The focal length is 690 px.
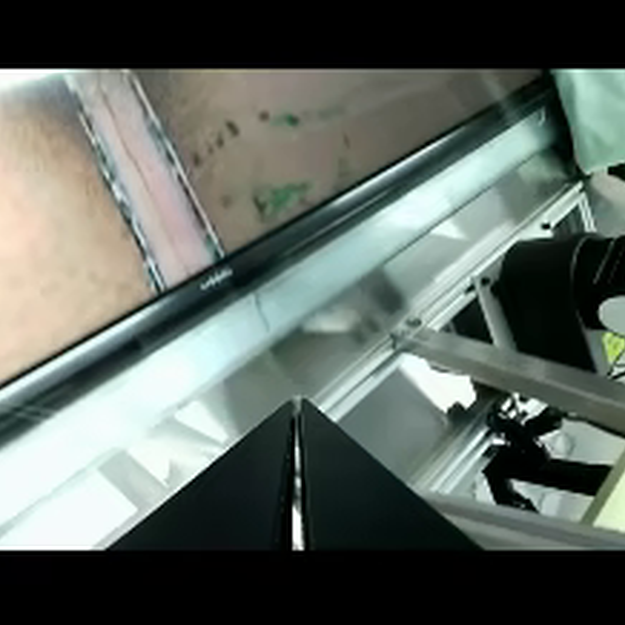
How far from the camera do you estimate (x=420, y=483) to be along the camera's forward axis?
581 millimetres

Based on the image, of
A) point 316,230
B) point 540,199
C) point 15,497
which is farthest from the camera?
point 540,199

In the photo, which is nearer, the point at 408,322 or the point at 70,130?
the point at 70,130

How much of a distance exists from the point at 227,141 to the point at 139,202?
8.6cm

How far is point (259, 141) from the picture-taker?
49.9 centimetres

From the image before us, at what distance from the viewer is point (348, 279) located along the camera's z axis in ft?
1.78

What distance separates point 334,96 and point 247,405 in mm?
258

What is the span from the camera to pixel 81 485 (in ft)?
1.28

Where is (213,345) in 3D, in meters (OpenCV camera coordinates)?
(-0.065, 0.022, 0.452)

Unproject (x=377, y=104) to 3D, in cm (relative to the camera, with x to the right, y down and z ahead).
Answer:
(5.5, -17.8, 59.2)

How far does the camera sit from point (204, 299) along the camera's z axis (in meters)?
0.47

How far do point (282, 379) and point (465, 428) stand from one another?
218mm

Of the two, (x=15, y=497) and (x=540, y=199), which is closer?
(x=15, y=497)

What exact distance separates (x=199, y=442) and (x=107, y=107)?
8.53 inches

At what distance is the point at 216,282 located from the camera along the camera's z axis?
47.3 cm

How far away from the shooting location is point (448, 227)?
638 mm

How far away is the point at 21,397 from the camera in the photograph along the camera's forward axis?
37.6cm

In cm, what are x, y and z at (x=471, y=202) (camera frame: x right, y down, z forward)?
(15.2, -10.5, 66.3)

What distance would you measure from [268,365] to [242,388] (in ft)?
0.09

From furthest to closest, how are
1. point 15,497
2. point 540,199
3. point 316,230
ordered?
point 540,199 → point 316,230 → point 15,497

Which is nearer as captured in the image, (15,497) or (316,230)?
(15,497)

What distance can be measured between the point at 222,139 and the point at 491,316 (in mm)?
303

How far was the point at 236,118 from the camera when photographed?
48.4 cm
